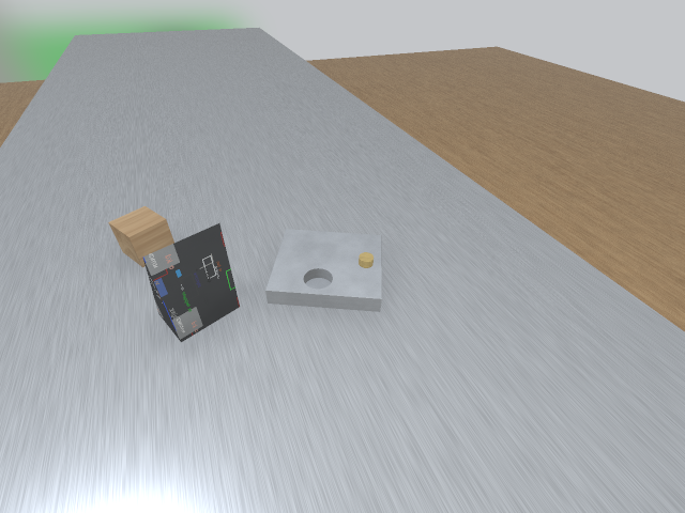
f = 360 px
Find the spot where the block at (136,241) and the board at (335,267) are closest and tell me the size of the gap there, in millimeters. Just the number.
121
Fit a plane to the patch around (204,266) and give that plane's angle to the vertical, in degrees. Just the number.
0
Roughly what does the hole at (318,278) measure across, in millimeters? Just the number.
28
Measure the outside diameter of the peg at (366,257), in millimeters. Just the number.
15
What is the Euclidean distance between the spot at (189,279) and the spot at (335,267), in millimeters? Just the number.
137
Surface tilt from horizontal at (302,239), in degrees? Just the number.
0
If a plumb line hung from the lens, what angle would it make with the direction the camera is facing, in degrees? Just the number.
49
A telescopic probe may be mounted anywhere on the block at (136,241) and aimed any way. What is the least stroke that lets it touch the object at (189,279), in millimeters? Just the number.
73
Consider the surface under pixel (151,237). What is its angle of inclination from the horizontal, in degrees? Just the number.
90
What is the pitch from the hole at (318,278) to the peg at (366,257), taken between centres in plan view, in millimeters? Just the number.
53
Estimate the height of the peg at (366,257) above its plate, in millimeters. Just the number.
8
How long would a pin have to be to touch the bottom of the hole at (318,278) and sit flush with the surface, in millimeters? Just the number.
13
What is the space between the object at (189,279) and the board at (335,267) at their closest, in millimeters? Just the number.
26
